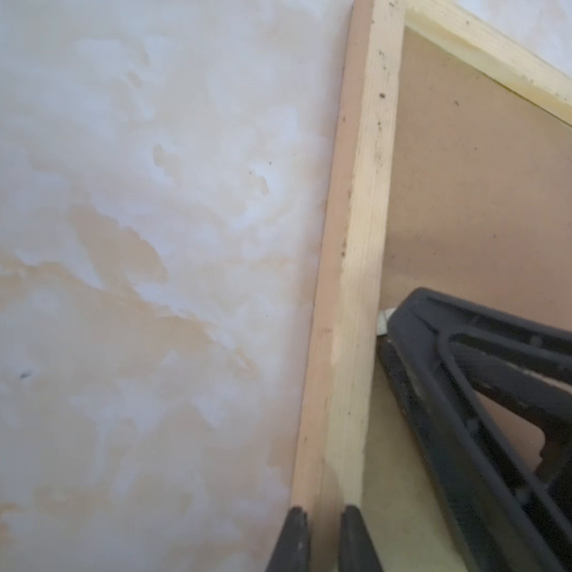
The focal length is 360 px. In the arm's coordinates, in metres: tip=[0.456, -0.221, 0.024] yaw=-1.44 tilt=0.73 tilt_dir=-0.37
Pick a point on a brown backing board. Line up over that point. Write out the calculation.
Brown backing board: at (502, 231)
Where the gripper would land: (316, 530)
Error right in the picture ≈ 0.089 m
Error up in the picture ≈ 0.095 m
Picture right, in the arm's axes = (cos(yaw), sin(yaw)) = (cos(-1.44), sin(-1.44)) = (0.130, -0.991)
Picture up, in the arm's axes = (-sin(yaw), cos(yaw)) = (0.991, 0.130)
Move = error right * picture right + error up * picture up = 0.089 * (0.130, -0.991) + 0.095 * (0.991, 0.130) = (0.106, -0.076) m
New position = tip + move = (0.456, -0.221) + (0.106, -0.076) = (0.562, -0.297) m
Distance to move = sqrt(0.106^2 + (-0.076)^2) = 0.130 m
Lined up before moving (within 0.02 m)? 0.130 >= 0.02, so no
